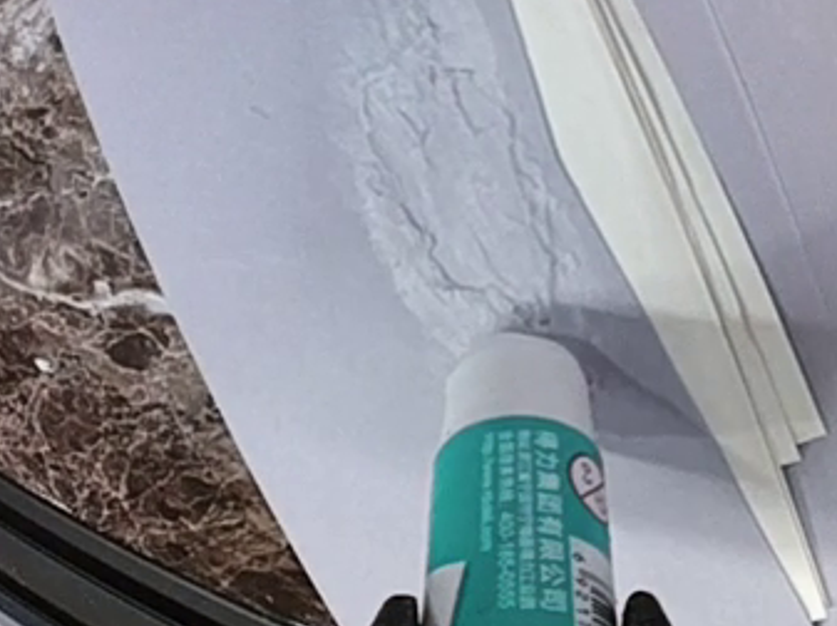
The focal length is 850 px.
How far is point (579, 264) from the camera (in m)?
0.127
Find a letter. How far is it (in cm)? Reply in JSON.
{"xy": [602, 122], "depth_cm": 12.1}
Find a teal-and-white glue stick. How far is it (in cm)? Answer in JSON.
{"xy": [520, 522], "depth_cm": 9.1}
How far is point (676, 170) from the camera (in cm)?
12.0
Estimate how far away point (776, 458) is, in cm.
12.5
